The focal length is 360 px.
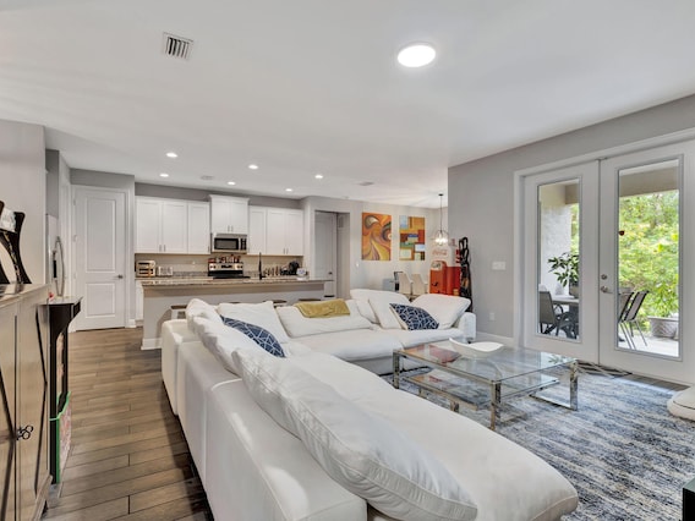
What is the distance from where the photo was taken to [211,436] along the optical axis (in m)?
1.44

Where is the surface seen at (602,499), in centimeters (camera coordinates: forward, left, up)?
(172, -121, -114)

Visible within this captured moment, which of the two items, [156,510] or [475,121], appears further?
[475,121]

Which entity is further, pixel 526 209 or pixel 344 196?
pixel 344 196

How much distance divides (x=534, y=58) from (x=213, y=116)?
2.98m

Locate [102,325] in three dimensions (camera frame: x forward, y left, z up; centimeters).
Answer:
(605, 406, -108)

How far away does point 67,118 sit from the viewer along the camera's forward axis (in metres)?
3.84

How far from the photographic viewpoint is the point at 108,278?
614 cm

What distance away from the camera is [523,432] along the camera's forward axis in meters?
2.39

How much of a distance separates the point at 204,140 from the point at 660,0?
4309 mm

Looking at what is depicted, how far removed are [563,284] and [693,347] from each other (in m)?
1.32

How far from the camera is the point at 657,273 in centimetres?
357

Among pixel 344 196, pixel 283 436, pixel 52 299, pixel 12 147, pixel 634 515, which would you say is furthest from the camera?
pixel 344 196

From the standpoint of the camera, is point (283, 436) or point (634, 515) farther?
point (634, 515)

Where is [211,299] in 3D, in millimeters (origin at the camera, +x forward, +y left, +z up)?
(4958, 1854, -523)

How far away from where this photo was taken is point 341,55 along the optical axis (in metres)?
2.64

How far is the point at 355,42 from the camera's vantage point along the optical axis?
2472 mm

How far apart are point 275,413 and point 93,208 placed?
254 inches

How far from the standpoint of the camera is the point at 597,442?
7.48 ft

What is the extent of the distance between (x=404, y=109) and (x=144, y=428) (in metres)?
3.44

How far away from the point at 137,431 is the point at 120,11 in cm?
266

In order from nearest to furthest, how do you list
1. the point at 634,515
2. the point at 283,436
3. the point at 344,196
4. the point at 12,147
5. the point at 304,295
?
the point at 283,436
the point at 634,515
the point at 12,147
the point at 304,295
the point at 344,196

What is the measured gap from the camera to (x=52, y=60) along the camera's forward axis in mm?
2720
